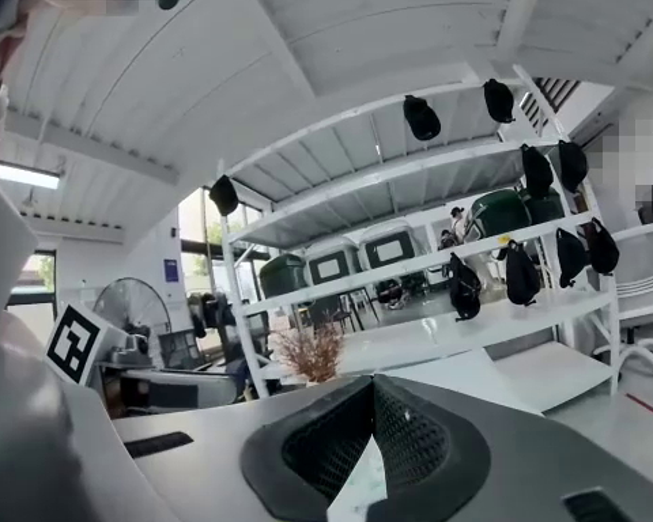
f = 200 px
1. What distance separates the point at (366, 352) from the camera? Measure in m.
I'd estimate 0.944 metres.
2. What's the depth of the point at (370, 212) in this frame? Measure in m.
Its depth is about 1.367 metres.
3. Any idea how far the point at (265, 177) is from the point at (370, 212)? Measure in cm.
Roughly 77.4 centimetres.
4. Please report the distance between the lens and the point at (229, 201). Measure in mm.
Approximately 1192 millimetres.
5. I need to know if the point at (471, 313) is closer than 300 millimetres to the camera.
No.
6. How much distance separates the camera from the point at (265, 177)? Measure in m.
Close to 1.424 metres.
